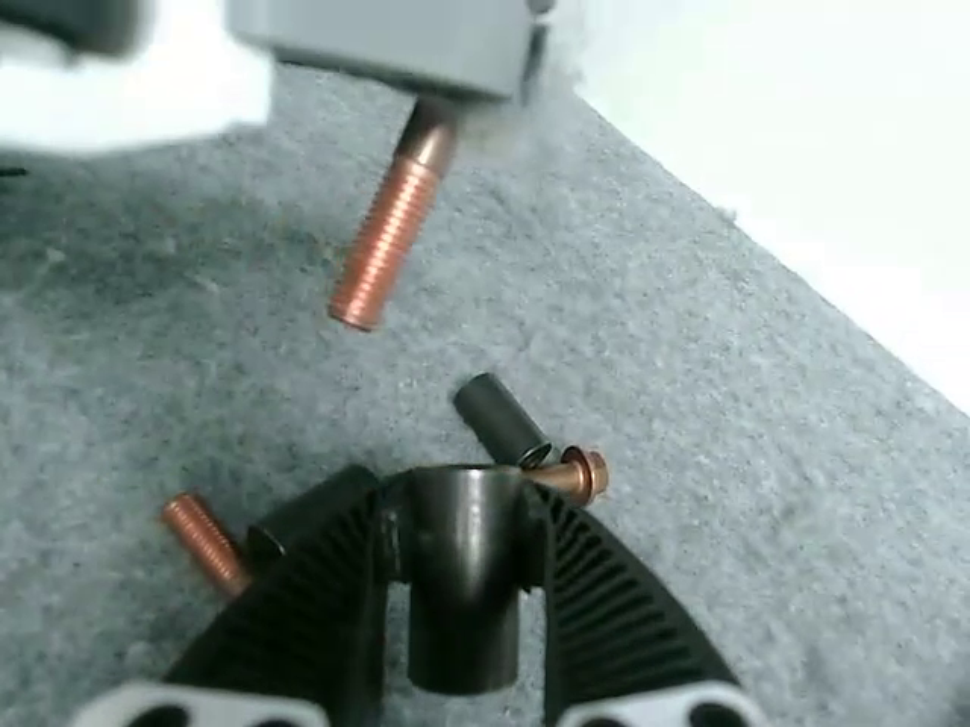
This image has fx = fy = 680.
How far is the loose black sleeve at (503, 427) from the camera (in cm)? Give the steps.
Physical span ≈ 3.6 cm
Edge pixels: (467, 382), (534, 466)
Span in pixels = √((534 - 467)² + (466 - 382)²) = 107 px
Distance = focal length × physical span / span in pixels = 680 × 3.6 / 107 = 22.9 cm
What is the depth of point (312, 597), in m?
0.09
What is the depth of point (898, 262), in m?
0.40
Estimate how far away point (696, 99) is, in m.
0.45
